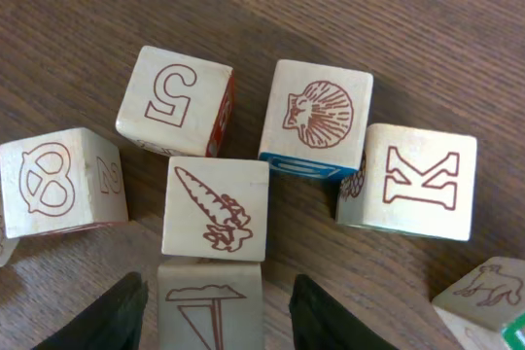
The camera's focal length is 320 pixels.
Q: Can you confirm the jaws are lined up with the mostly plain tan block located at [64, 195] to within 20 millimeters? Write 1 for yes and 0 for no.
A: 0
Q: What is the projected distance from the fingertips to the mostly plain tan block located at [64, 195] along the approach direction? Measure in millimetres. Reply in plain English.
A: Measured along the approach axis, the fingertips are short of the mostly plain tan block located at [64, 195] by 13 millimeters.
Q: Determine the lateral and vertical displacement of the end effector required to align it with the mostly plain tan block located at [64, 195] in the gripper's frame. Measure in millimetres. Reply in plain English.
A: In gripper coordinates, pointing the fingers straight at the mostly plain tan block located at [64, 195] calls for a shift of 46 millimeters left and 25 millimeters up.
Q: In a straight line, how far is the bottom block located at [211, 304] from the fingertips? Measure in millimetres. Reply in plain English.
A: Measured from the fingertips, the bottom block located at [211, 304] is 9 millimeters away.
